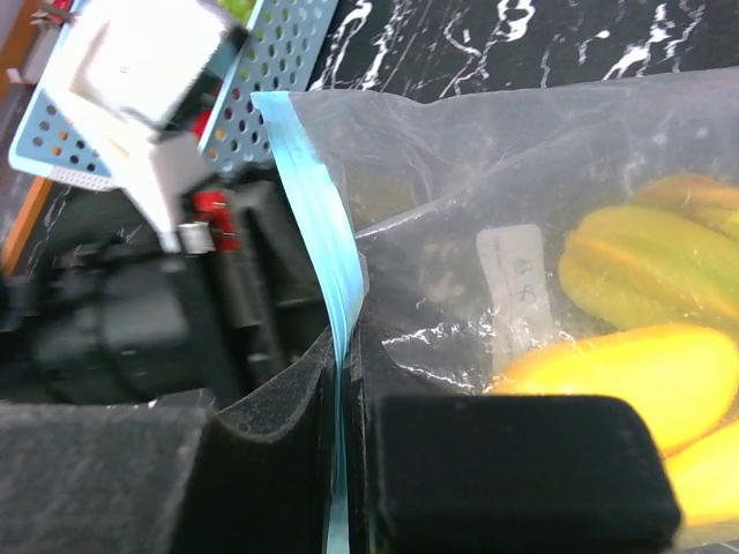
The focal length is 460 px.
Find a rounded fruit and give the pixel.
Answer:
(624, 369)

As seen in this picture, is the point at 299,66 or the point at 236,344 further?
the point at 299,66

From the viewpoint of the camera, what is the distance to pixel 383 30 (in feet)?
1.169

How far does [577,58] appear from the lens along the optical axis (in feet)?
0.956

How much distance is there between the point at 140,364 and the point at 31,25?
598mm

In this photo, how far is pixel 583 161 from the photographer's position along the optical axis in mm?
271

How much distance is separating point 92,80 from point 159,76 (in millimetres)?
18

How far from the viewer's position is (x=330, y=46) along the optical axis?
0.373 metres

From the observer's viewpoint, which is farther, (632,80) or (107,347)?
(632,80)

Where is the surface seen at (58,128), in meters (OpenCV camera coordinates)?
(-0.270, -0.132, 0.388)

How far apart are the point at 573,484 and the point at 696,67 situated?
321 millimetres

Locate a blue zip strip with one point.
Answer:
(314, 219)

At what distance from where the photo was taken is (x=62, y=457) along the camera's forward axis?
3.2 centimetres

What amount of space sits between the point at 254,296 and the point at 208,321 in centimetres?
1.6

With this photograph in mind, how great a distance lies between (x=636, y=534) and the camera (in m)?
0.032

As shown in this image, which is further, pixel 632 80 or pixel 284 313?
pixel 632 80

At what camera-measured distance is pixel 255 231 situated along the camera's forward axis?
0.452 ft

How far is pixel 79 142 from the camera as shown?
40.9cm

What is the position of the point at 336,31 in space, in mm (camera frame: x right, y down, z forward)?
(-28, -208, 375)
